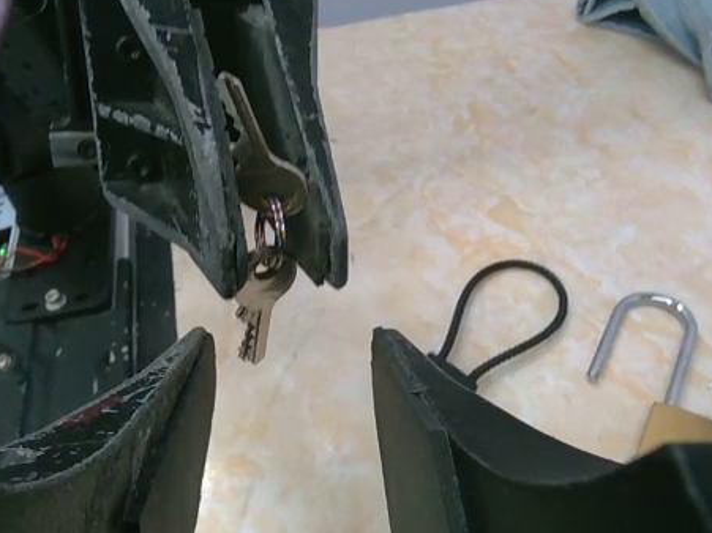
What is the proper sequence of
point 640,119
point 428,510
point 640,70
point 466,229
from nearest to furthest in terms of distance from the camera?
point 428,510
point 466,229
point 640,119
point 640,70

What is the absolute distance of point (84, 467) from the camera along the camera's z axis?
0.07 metres

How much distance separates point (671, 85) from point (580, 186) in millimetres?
169

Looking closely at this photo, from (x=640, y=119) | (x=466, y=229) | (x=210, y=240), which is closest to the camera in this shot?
(x=210, y=240)

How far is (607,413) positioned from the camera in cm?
34.4

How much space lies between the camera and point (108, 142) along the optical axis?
0.15 m

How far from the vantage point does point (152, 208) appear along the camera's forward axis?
5.90 inches

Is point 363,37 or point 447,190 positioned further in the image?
point 363,37

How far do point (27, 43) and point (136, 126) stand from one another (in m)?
0.15

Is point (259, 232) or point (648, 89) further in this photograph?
point (648, 89)

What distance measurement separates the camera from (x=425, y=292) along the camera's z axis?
1.331 feet

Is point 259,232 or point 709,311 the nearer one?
point 259,232

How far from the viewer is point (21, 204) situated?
41.3 cm

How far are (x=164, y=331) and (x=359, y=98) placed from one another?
28.6 cm

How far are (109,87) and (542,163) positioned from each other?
39.6 cm

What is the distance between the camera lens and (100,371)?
37.0cm

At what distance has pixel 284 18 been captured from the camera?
0.434 feet

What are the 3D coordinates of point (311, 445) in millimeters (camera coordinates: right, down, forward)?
(-24, 97, 336)

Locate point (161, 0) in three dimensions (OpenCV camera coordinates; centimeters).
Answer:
(-4.0, -5.4, 12.3)

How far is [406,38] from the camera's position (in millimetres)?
634

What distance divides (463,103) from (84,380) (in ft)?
1.26

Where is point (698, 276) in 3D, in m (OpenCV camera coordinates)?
(0.218, 0.006, 0.407)

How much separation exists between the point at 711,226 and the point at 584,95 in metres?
0.17
